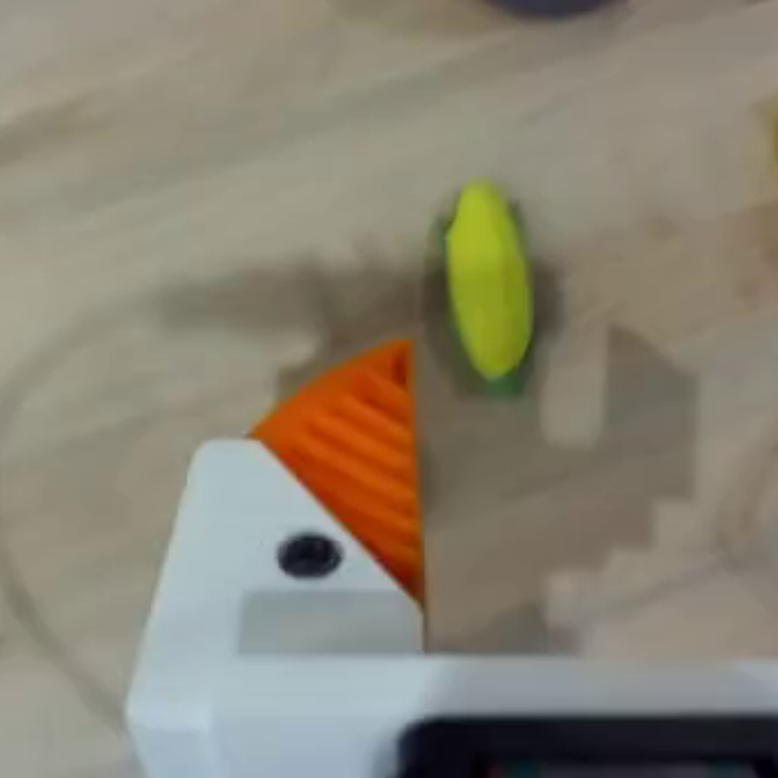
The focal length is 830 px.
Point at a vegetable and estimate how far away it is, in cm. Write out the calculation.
Pixel: (489, 281)
Opposite edges: (443, 287), (532, 287)
Size in the image = 532 - 443 = 89 px
Real size ~ 3.8 cm
Depth = focal length * real size / size in the image = 830 * 3.8 / 89 = 35.4 cm
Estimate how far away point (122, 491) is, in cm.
35.8
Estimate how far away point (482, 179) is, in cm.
38.8
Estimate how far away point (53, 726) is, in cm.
34.5
